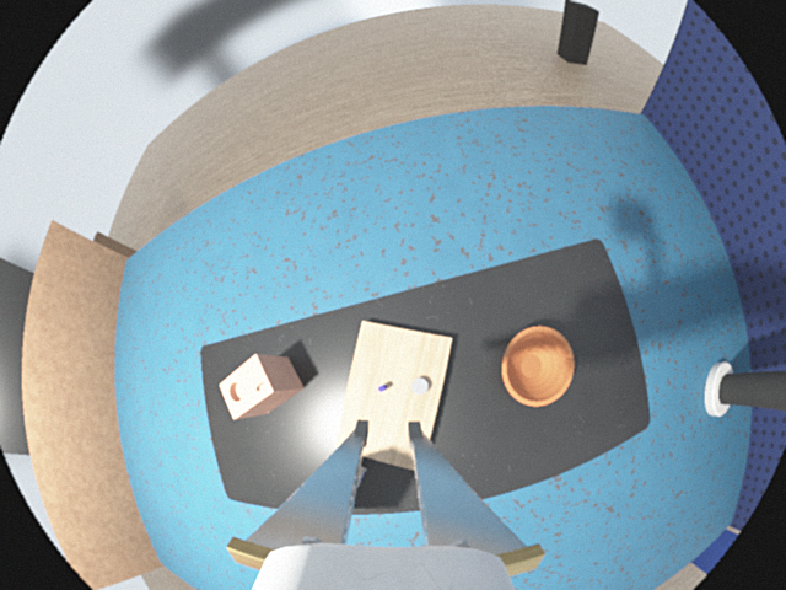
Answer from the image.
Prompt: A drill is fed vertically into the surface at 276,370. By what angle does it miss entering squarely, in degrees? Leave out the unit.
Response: 90

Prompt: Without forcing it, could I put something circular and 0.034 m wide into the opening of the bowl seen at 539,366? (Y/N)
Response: Y.

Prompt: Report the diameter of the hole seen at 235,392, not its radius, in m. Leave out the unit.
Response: 0.024

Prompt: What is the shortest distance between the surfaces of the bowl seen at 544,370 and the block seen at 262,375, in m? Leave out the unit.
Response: 0.239

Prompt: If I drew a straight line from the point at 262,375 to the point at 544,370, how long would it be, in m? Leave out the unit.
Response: 0.318

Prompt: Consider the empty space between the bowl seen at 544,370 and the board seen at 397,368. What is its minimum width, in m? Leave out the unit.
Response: 0.059

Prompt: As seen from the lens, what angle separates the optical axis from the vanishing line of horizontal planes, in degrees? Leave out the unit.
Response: 71

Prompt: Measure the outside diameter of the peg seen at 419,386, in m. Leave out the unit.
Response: 0.018

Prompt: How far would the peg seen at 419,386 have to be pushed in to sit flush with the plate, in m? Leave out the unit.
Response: 0.008

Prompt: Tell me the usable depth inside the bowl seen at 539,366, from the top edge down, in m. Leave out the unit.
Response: 0.030

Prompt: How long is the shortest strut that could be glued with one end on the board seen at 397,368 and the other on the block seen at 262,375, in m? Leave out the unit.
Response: 0.064

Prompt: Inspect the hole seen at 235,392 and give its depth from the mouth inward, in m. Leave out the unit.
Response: 0.010

